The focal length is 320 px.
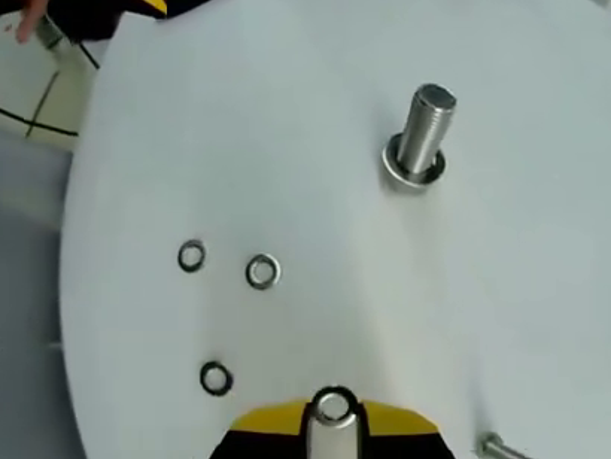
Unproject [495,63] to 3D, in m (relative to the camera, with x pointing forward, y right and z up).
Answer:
(0.217, 0.164, 0.154)

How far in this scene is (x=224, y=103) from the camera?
0.701 ft

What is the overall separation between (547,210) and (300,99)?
18.2 cm

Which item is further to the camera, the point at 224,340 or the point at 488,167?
the point at 488,167

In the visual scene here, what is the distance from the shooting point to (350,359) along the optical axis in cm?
14.3

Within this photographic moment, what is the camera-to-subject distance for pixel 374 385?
137mm

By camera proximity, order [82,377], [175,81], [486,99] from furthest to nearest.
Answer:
[175,81]
[486,99]
[82,377]

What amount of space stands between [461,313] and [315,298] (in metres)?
0.077

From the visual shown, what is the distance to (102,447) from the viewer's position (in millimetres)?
132

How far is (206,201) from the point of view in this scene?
183 mm

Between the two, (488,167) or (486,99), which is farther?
(486,99)

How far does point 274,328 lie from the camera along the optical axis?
0.152 m

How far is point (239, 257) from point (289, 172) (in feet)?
0.189

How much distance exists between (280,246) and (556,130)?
0.764 ft

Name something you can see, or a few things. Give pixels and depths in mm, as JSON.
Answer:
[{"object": "held washer", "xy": [336, 410], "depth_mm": 117}]

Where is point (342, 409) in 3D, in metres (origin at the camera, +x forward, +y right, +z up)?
(0.117, 0.015, -0.075)

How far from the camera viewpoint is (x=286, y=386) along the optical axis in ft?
0.463

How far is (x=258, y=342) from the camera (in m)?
0.151
